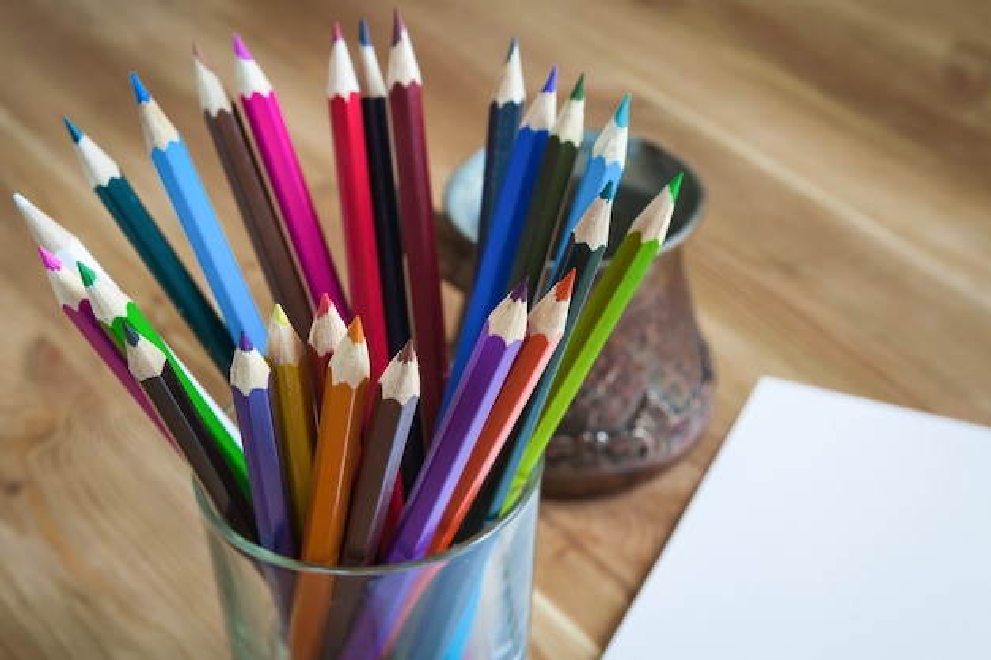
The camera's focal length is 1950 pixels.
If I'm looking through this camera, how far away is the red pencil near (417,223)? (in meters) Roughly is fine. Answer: 0.46m.
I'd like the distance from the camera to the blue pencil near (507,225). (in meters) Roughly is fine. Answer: 0.44m.
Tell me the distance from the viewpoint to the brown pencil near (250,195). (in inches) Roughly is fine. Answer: 17in.
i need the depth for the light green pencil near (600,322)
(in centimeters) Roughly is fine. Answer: 41cm.
